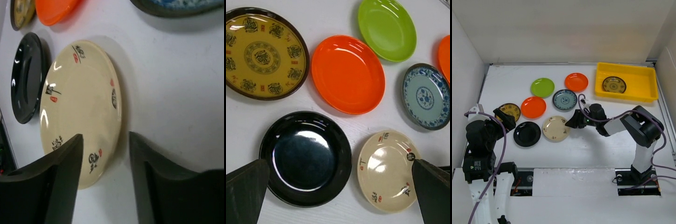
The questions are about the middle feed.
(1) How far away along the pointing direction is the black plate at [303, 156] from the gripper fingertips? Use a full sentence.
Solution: Measured along the approach axis, the fingertips are short of the black plate at [303, 156] by 140 millimetres.
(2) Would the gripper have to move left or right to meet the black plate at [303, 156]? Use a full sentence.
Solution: Aligning the TCP with the black plate at [303, 156] requires a shift to the left.
